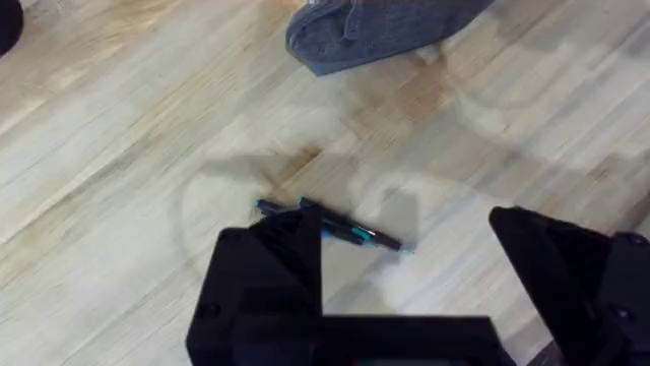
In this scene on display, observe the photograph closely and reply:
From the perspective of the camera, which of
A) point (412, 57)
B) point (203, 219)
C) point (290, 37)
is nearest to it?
point (290, 37)

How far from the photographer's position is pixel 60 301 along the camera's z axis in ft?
1.30

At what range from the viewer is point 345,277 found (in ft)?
1.41

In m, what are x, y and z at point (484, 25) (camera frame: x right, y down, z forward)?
(0.200, -0.197, 0.453)

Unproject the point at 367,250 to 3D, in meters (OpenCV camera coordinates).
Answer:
(0.053, 0.075, 0.433)

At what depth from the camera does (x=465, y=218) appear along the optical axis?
0.45 meters

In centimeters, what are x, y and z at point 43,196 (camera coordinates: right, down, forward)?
(-29.9, 1.1, 39.6)

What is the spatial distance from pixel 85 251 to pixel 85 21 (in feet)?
0.82

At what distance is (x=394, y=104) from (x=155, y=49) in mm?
278

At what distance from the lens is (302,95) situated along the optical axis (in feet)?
1.40

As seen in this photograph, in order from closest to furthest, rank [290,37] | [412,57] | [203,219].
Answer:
[290,37], [203,219], [412,57]

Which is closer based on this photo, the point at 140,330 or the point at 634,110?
the point at 140,330

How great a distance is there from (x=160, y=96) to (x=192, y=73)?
43mm

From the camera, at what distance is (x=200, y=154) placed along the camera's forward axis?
1.359ft

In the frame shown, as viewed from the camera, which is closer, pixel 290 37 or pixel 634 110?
pixel 290 37

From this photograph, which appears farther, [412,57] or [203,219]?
[412,57]

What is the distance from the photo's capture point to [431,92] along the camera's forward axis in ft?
1.46

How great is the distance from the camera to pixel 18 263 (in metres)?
0.39

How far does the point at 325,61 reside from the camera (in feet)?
1.33

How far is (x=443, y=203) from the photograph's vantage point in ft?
1.46

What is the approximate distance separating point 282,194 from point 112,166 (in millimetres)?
188

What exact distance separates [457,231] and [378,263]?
10.4cm

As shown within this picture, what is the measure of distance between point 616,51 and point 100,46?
0.62 m
